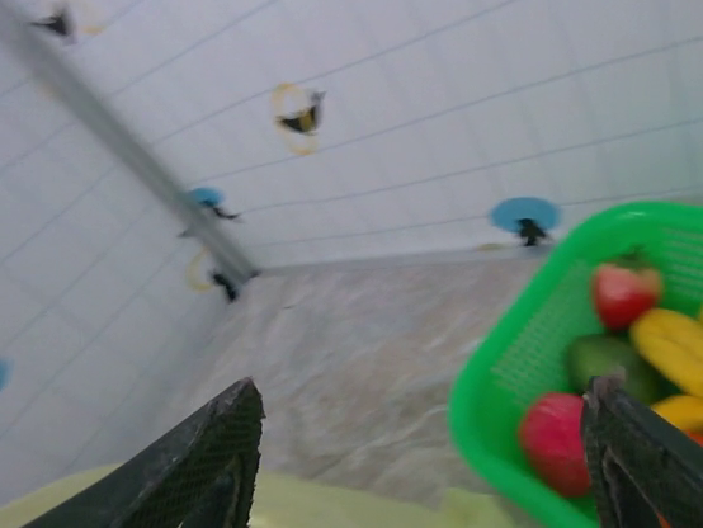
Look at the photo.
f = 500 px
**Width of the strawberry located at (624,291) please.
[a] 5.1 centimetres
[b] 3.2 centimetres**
[a]

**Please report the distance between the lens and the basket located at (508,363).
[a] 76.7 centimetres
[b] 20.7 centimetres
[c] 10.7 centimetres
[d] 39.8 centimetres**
[d]

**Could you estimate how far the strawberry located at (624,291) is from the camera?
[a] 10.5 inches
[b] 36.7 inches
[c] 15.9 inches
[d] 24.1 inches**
[c]

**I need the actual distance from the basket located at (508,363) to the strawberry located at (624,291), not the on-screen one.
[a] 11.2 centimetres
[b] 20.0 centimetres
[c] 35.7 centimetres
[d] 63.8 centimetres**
[a]

